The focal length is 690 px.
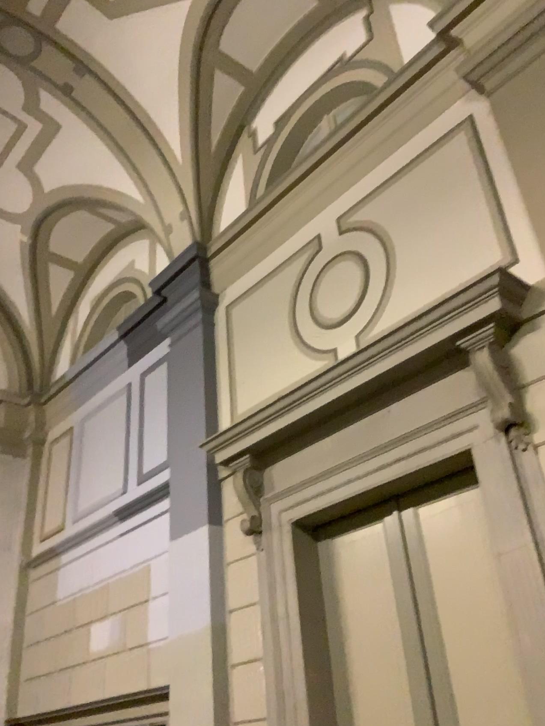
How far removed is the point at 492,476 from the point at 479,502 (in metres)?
0.34

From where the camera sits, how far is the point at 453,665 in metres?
3.81

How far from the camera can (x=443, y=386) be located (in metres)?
4.06

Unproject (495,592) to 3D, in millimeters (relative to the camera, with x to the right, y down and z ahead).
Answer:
(1206, 1241, 3745)

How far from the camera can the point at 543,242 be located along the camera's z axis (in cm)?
376

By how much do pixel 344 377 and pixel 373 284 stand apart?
0.84 metres

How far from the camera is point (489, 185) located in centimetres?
423

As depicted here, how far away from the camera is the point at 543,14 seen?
13.3ft

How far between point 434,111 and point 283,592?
138 inches

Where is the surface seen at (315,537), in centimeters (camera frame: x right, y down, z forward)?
(31, 124, 490)

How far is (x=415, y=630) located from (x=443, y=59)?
12.4 ft

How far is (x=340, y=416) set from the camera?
15.2 ft

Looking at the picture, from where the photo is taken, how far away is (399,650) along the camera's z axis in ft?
13.5

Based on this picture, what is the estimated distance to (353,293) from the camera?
16.4 ft

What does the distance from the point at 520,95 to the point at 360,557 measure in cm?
306

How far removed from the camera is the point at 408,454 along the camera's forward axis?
4.17m

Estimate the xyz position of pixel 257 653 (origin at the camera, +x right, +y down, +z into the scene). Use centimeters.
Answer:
(-10, 197, 468)
